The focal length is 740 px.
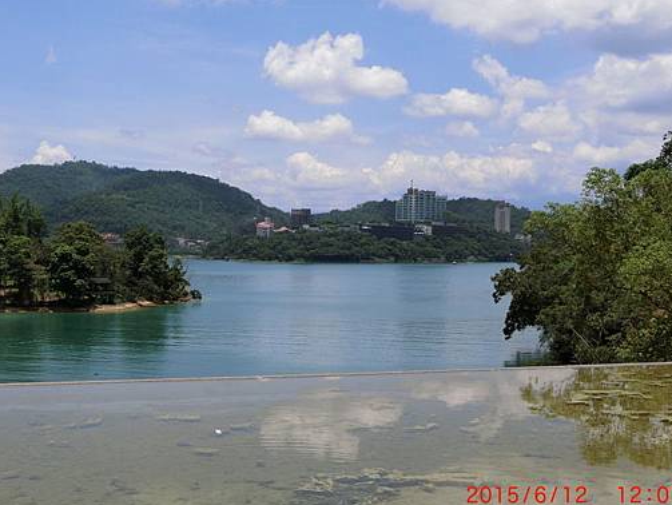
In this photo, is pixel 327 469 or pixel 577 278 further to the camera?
pixel 577 278

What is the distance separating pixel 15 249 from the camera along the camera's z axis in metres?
52.4

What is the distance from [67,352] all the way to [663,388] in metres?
30.8

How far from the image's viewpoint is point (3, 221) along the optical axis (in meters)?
61.4

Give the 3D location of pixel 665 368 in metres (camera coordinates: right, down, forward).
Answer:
(3.67, 1.29, 8.24)

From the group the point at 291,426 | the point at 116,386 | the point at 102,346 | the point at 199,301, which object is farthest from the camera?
the point at 199,301

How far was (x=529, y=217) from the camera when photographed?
15.8 metres

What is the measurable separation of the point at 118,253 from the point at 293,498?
55.5 m

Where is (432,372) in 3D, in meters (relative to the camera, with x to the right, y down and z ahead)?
(1.02, 1.27, 7.84)

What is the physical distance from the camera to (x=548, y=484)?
421cm

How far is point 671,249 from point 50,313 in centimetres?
4731

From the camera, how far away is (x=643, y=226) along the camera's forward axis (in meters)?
12.5

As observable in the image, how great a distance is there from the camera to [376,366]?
1167 inches

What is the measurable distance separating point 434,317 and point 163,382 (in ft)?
135

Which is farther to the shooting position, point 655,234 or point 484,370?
point 655,234

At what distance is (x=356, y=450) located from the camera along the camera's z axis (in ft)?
16.0

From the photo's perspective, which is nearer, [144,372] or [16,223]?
[144,372]

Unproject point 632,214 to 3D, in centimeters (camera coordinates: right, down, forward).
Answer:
(513, -66, 1281)

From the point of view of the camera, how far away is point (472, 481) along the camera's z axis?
422 centimetres

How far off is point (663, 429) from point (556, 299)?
19674 mm

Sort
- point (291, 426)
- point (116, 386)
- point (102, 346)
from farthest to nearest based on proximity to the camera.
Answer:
point (102, 346), point (116, 386), point (291, 426)

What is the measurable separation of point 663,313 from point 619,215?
1.94m

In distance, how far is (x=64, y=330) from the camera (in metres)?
42.0
